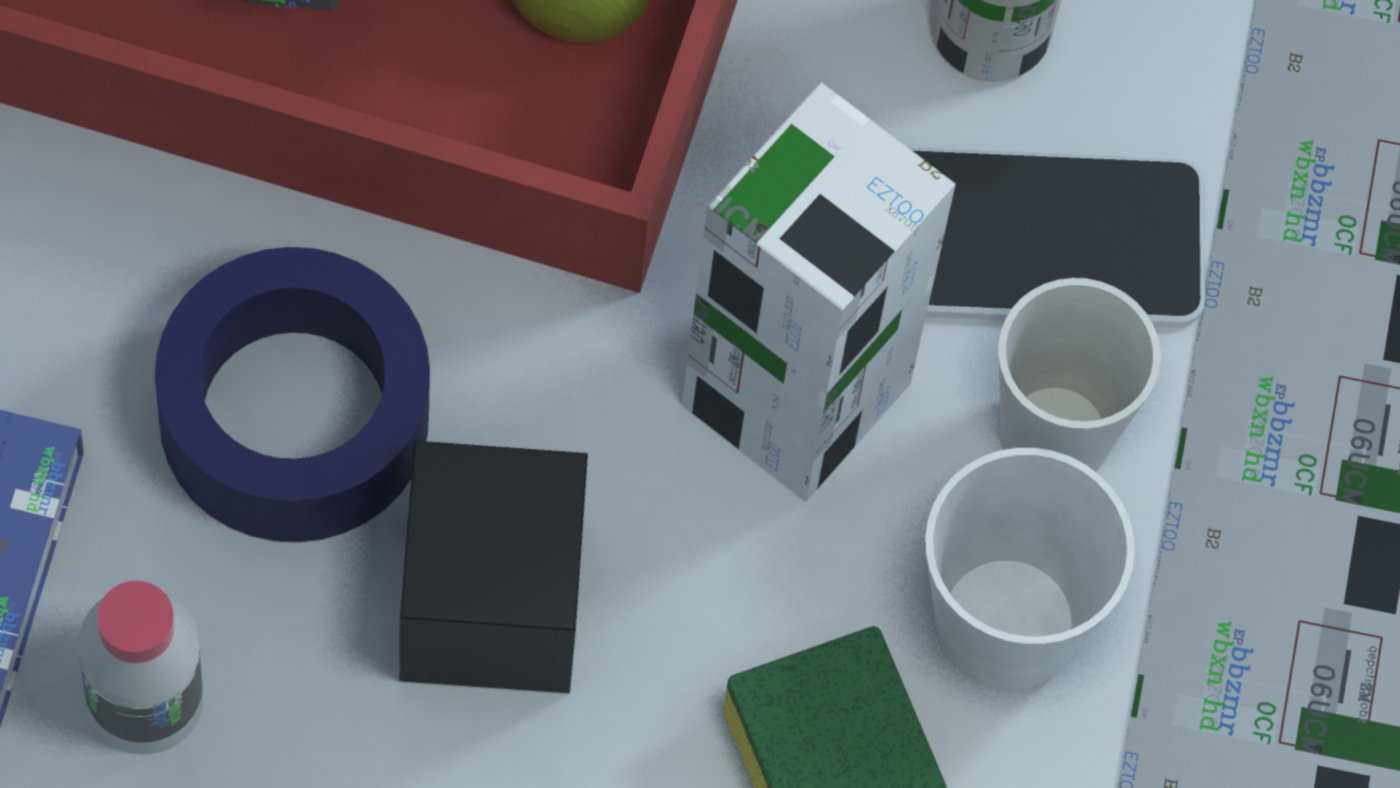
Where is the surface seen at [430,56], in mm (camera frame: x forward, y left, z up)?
(2470, 116, 145)

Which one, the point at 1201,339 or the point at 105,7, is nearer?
the point at 105,7

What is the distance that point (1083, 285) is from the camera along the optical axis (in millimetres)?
2349

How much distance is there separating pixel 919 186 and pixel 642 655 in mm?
258

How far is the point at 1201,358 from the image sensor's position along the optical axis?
3.44 metres

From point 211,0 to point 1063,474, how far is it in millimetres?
436

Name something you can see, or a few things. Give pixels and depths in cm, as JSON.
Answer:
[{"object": "cup", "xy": [1074, 368], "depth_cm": 240.8}, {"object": "box", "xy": [814, 290], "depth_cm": 221.9}]

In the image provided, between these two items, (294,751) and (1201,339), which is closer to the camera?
(294,751)

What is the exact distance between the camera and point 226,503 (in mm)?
2361

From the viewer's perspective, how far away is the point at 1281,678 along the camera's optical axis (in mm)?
3363

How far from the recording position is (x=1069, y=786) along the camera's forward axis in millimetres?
2362

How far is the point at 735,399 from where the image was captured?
7.768ft

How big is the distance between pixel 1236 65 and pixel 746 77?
21.3 cm

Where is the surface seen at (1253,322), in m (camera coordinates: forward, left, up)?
(3.448, -0.332, 0.043)

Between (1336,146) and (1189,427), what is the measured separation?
20.9 cm

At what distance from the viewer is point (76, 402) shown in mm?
2404

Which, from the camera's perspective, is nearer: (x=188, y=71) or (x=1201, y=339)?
(x=188, y=71)

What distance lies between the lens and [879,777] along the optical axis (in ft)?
7.61
